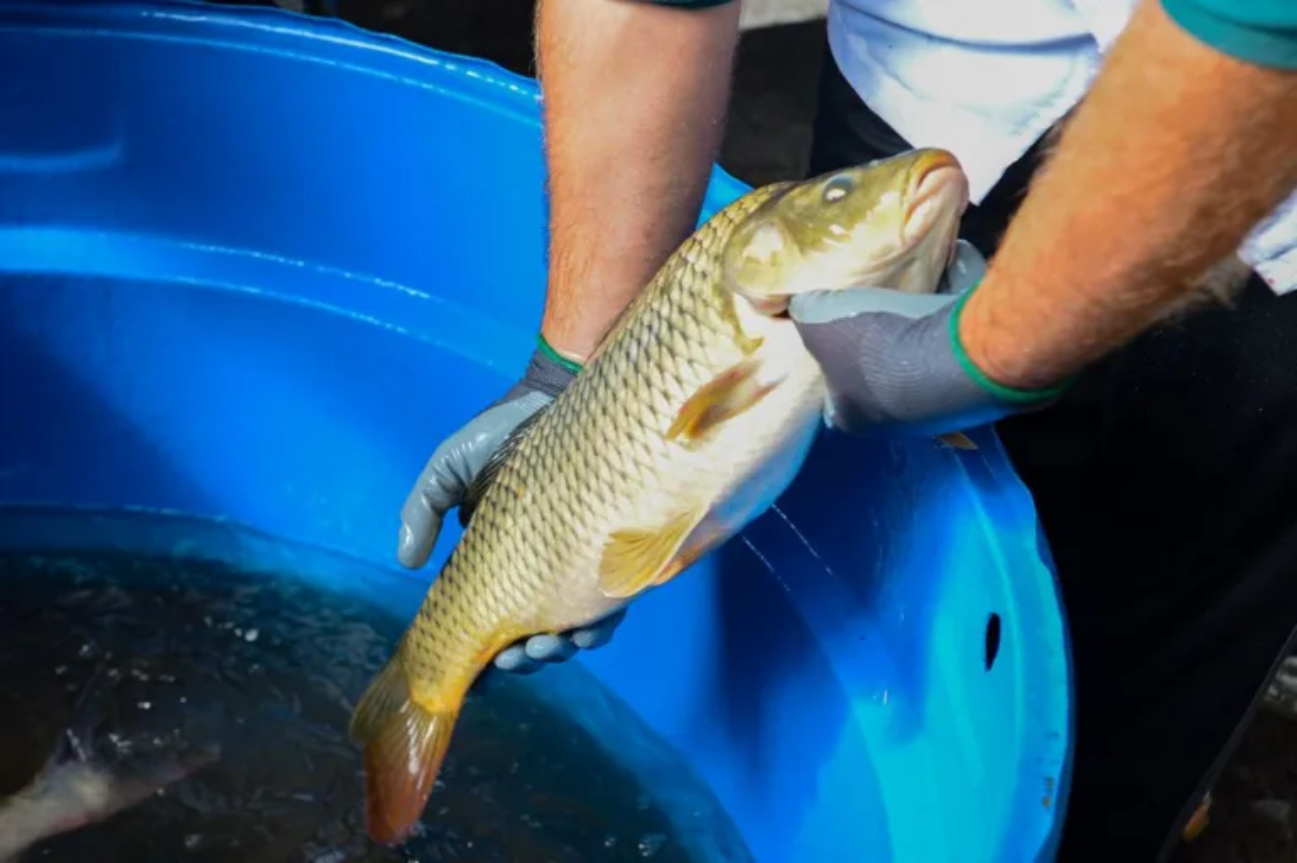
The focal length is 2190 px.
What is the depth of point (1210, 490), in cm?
143.3
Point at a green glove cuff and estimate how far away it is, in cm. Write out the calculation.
Position in the image: (982, 375)
Endpoints: (948, 320), (1049, 401)
Size in the image = √((1049 − 948)² + (401 − 320)²) = 129 px
True size ≈ 6.7 cm
Distance = focal length × true size ÷ size in the image = 2190 × 6.7 ÷ 129 = 113.7 cm
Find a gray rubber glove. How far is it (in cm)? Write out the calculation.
Position in the image: (458, 478)
Endpoints: (485, 411), (515, 671)
Size in the image = √((515 − 485)² + (671 − 411)²) = 262 px
True size ≈ 16.9 cm
Distance = focal length × true size ÷ size in the image = 2190 × 16.9 ÷ 262 = 141.3 cm
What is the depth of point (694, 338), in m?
1.171
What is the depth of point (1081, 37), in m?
1.317
